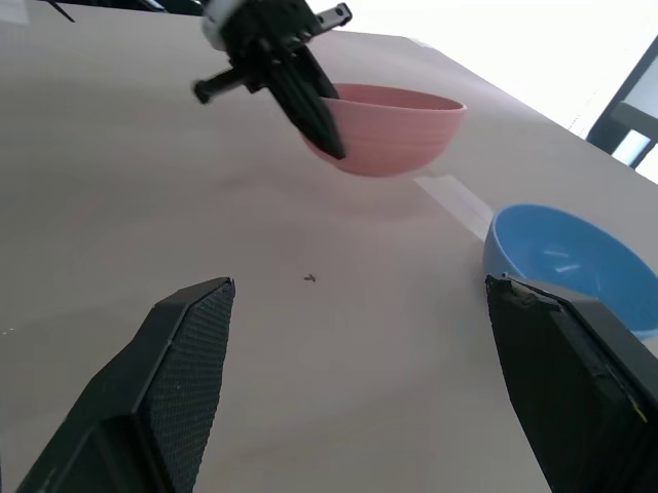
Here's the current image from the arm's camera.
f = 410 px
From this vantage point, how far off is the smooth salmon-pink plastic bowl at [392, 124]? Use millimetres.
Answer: That's 276 mm.
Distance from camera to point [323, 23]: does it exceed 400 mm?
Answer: no
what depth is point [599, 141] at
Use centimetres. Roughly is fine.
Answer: It's 89 cm away.
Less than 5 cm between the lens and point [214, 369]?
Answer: no
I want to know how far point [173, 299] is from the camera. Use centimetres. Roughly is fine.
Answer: I'd estimate 8 cm.
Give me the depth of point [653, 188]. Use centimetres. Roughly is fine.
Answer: It's roughly 59 cm from the lens.
